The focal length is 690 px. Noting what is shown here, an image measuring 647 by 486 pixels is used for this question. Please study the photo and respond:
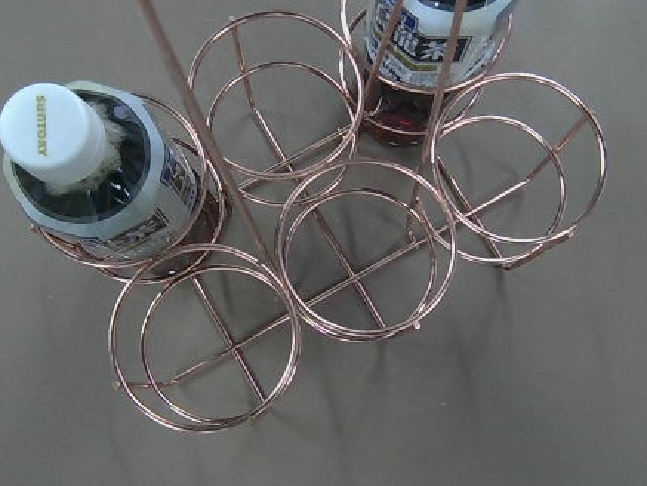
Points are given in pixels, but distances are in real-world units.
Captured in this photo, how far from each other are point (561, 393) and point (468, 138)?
17.7cm

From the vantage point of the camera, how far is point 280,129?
1.513 feet

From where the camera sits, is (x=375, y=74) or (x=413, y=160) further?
(x=413, y=160)

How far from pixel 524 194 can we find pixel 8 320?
340mm

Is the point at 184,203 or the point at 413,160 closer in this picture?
the point at 184,203

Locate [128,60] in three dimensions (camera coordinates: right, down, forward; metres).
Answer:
(-0.130, -0.121, 0.469)

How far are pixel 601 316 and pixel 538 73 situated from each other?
169mm

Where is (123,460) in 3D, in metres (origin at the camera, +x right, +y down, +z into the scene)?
(-0.122, 0.132, 0.417)

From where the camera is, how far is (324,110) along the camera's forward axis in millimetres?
464

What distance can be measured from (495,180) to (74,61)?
289 mm

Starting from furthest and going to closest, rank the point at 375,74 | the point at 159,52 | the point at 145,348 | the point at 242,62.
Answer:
the point at 159,52, the point at 145,348, the point at 242,62, the point at 375,74

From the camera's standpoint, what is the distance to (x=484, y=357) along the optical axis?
1.416 feet

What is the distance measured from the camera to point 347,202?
452 mm

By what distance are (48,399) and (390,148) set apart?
26.8cm

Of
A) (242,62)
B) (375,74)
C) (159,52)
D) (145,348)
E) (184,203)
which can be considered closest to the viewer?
(184,203)

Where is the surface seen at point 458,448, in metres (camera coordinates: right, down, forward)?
(0.084, 0.127, 0.420)

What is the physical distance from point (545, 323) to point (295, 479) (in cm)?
18.6

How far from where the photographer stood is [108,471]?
1.364 ft

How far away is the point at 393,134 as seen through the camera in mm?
425

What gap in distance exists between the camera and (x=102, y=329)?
43.3cm

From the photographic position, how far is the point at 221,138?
460 mm

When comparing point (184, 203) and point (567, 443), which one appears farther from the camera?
point (567, 443)

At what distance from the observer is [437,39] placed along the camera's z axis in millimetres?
297
